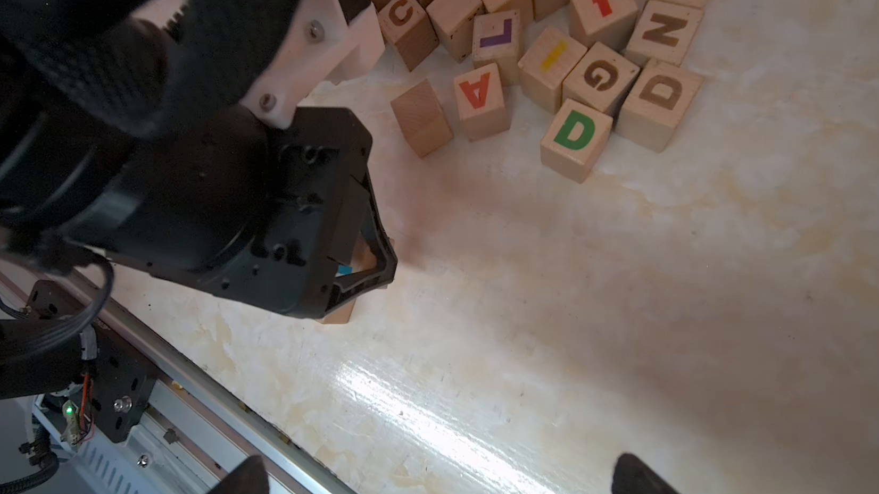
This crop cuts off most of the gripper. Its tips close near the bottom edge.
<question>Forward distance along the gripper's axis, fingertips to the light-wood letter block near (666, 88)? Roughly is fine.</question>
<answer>Still 15 cm.</answer>
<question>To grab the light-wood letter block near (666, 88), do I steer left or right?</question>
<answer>I'm going with right.</answer>
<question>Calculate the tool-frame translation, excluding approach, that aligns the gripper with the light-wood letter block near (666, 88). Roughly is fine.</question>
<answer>Go 12 cm to the right and 9 cm up.</answer>
